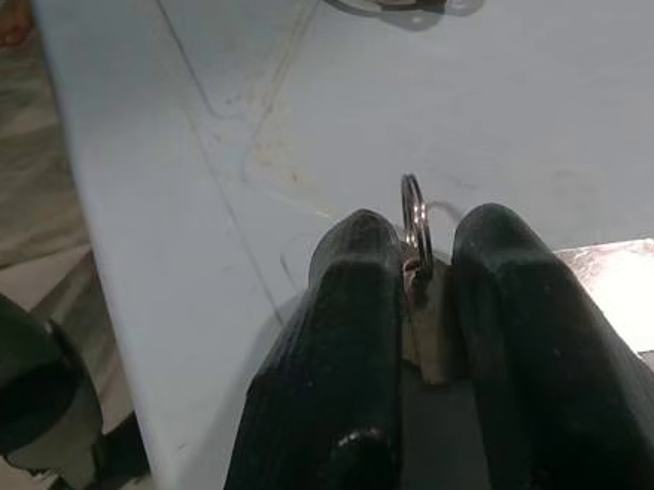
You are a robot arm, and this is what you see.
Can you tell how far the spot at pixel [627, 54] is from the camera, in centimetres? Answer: 13.7 cm, roughly.
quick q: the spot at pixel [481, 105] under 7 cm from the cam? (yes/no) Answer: No.
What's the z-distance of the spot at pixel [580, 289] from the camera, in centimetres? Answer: The depth is 7.5 cm.
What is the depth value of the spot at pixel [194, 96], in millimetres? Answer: Somewhere near 146 mm.
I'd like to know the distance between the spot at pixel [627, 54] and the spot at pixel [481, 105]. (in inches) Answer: Roughly 1.6 in.
